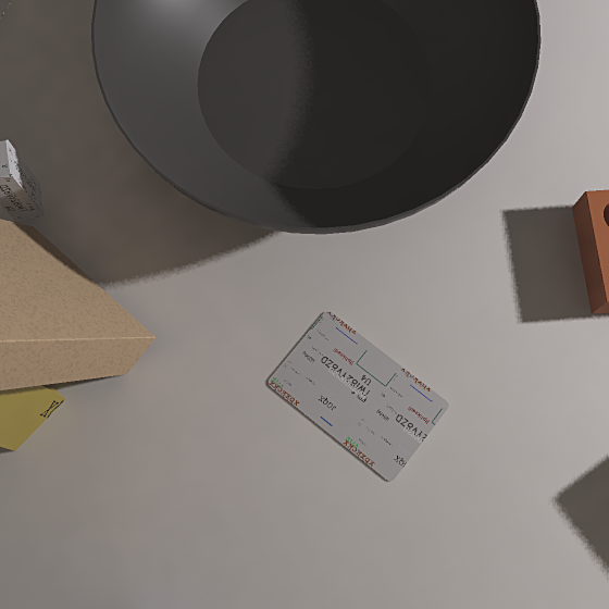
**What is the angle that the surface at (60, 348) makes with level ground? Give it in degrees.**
~90 deg

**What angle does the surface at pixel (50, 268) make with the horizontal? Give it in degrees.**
~71 deg

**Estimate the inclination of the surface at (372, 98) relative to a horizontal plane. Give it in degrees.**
~0 deg

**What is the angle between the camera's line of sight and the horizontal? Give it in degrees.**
~74 deg

